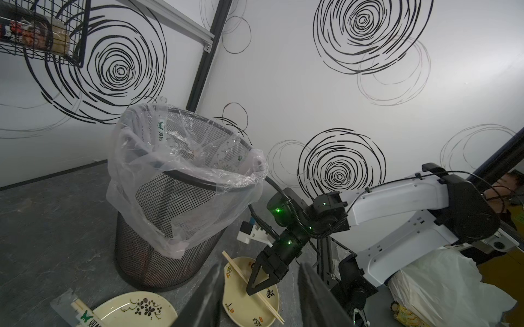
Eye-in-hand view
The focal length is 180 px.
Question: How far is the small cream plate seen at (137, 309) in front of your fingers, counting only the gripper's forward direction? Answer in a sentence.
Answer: Projected onto the approach axis, the distance from the fingertips to the small cream plate seen at (137, 309) comes to 11.2 cm.

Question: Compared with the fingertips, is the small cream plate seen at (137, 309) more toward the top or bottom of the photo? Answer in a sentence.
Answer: The small cream plate seen at (137, 309) is nearer the bottom of the photo than the fingertips.

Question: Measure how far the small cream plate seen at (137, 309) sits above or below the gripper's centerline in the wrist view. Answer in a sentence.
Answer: In the end effector's frame, the small cream plate seen at (137, 309)'s up/down displacement from the approach line is 25.8 cm down.

